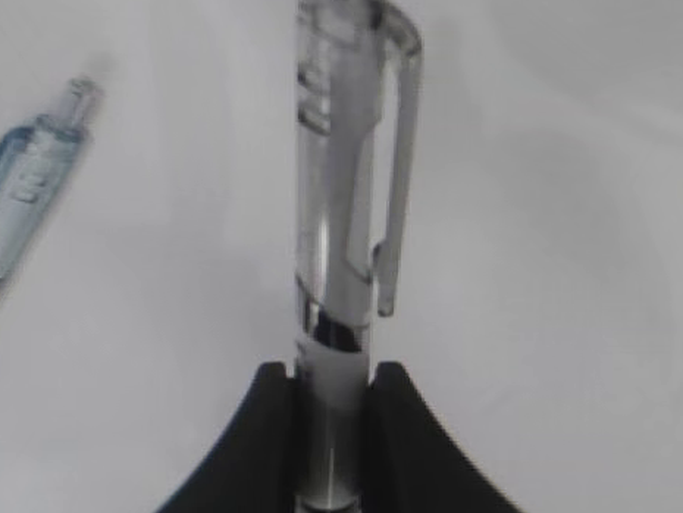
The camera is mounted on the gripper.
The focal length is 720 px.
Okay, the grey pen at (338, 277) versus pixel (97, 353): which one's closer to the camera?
the grey pen at (338, 277)
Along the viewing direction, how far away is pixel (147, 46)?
around 16.3cm
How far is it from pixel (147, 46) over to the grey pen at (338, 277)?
around 8.6cm
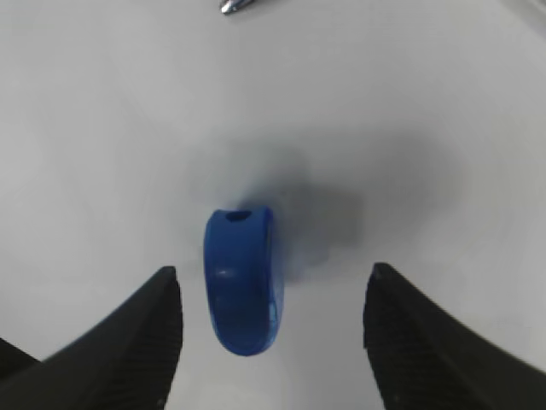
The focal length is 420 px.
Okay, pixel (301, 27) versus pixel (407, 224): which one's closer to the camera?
pixel (301, 27)
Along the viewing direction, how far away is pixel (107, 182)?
around 14.4cm
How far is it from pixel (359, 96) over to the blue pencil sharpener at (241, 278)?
around 6.5cm
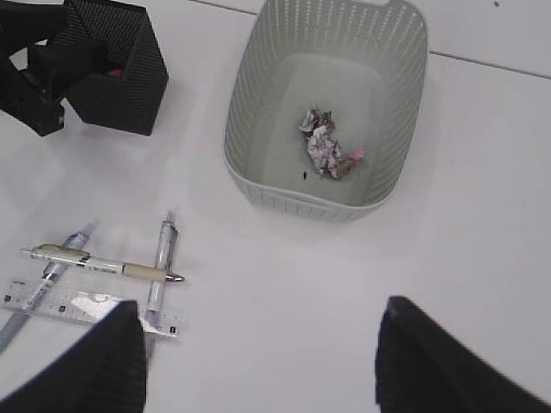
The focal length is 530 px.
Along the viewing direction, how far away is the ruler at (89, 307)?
around 47.7cm
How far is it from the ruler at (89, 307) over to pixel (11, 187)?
around 14.6cm
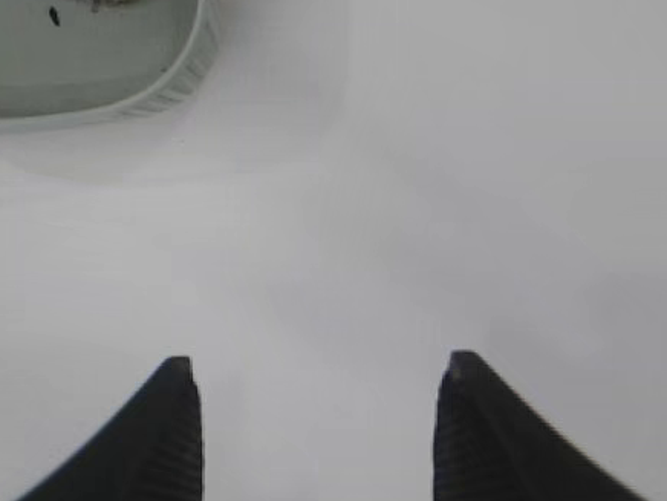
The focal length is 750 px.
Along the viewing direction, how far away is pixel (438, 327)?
around 31.0cm
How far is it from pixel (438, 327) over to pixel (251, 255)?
around 8.2cm
